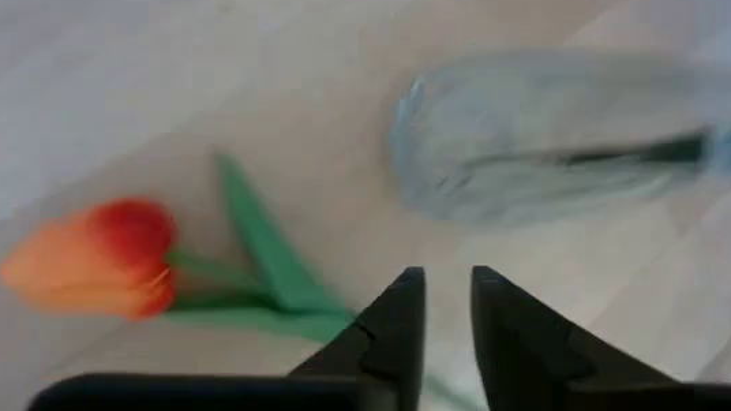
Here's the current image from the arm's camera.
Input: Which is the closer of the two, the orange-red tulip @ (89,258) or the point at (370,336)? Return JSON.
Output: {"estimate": "point at (370,336)"}
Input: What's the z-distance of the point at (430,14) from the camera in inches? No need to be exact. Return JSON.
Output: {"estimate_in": 8}
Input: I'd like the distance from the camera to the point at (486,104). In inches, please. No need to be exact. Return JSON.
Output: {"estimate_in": 9}
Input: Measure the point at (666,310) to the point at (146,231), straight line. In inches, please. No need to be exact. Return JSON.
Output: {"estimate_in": 13}
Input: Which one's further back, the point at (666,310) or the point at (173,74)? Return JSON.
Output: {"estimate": "point at (666,310)"}
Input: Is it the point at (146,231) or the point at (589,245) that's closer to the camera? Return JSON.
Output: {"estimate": "point at (146,231)"}
